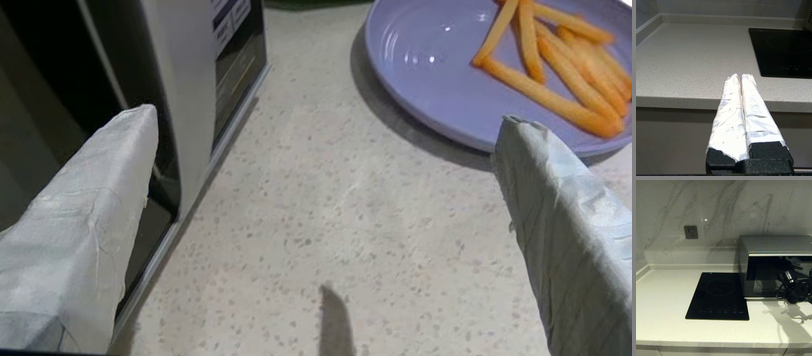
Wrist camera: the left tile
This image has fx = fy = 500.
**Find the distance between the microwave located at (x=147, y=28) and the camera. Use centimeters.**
13.3 centimetres from the camera.

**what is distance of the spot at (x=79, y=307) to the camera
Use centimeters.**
7.7 centimetres.

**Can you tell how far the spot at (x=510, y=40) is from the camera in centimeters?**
Depth: 36.5 centimetres.

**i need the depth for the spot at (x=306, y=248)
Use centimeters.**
Maybe 26.8 centimetres.

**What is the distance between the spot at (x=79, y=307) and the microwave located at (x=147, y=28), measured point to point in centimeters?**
About 8.4 centimetres apart.

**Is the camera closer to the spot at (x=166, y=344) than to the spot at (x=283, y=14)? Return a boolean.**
True

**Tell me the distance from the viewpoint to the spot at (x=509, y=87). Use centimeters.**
I'd say 33.6 centimetres.

